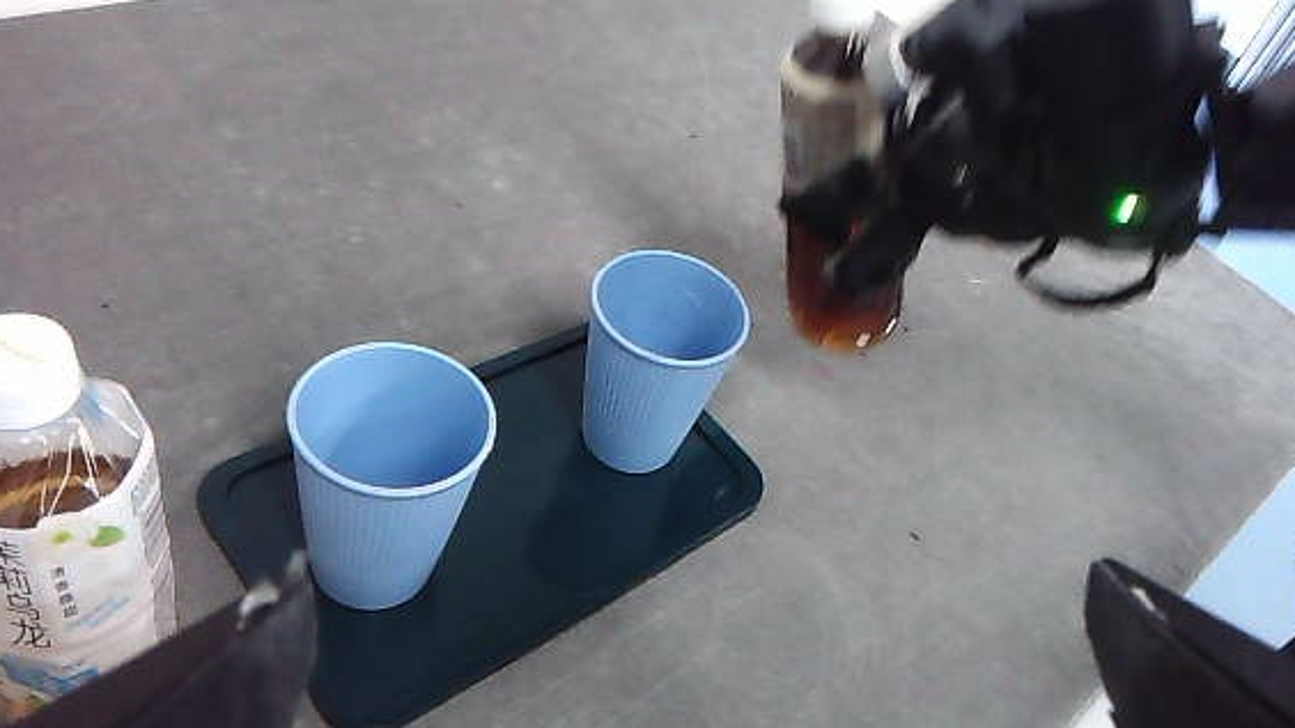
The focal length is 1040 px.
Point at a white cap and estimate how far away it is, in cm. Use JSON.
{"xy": [14, 366], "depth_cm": 29.0}
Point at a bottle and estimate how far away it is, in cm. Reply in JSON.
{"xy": [60, 568], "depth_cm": 31.7}
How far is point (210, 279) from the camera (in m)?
0.614
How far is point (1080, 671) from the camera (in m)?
0.591
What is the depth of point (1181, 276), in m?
0.927
